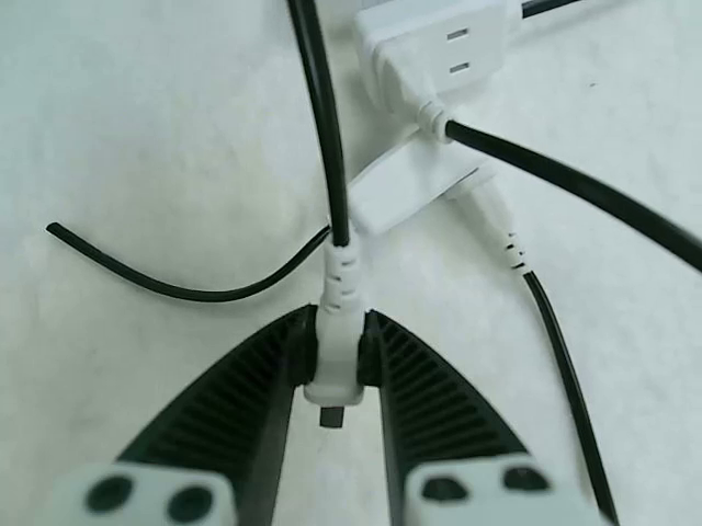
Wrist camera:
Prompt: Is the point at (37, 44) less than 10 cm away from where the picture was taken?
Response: No.

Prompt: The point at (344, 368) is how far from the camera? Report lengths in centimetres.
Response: Roughly 13.0 cm.

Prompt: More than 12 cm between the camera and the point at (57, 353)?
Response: Yes.

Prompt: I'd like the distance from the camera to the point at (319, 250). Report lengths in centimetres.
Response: Roughly 18.1 cm.

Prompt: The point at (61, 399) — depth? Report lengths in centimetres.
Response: Roughly 18.6 cm.

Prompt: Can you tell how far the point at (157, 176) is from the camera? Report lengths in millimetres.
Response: Roughly 195 mm.

